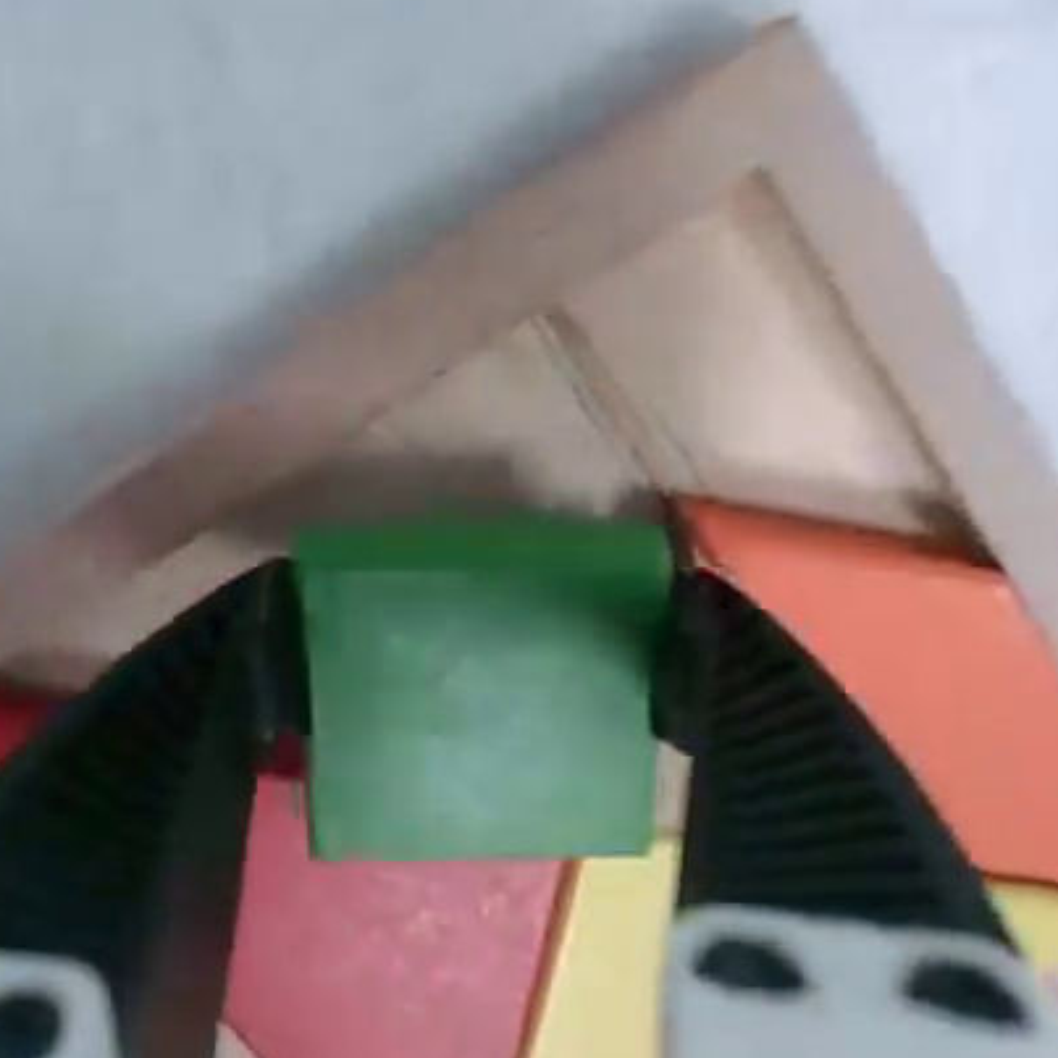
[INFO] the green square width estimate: 34 millimetres
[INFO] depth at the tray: 117 millimetres
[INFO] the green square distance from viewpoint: 118 millimetres
